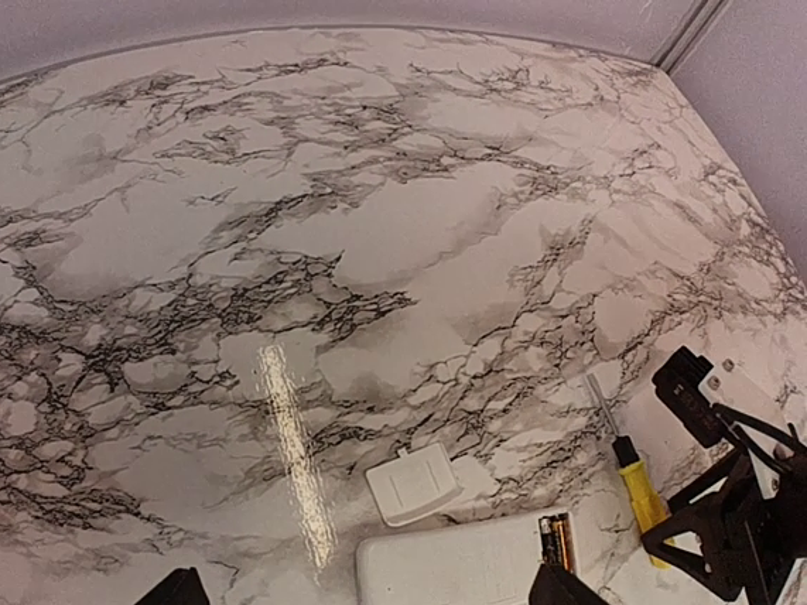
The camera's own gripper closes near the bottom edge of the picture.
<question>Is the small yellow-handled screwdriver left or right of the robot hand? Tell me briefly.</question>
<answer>Right, no doubt.</answer>
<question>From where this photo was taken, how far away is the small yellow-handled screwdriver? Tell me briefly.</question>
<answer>Approximately 10.4 inches.</answer>
